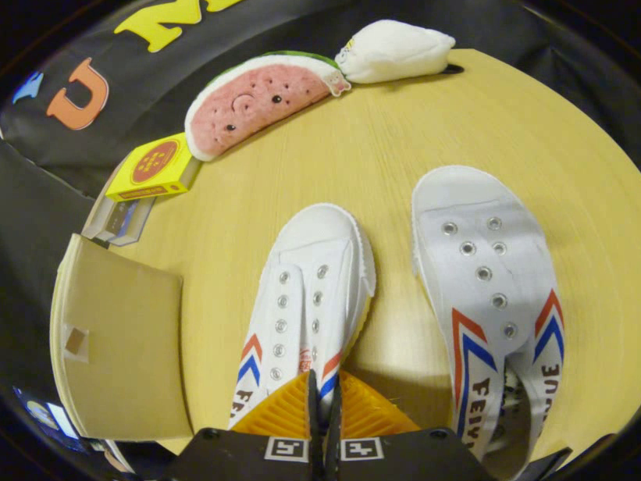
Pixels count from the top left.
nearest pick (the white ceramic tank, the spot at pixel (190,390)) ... Not visible
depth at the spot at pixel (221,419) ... 18.8 cm
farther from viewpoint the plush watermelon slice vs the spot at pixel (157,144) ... The spot at pixel (157,144)
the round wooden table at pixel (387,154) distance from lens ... 24.5 cm
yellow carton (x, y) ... (153,168)
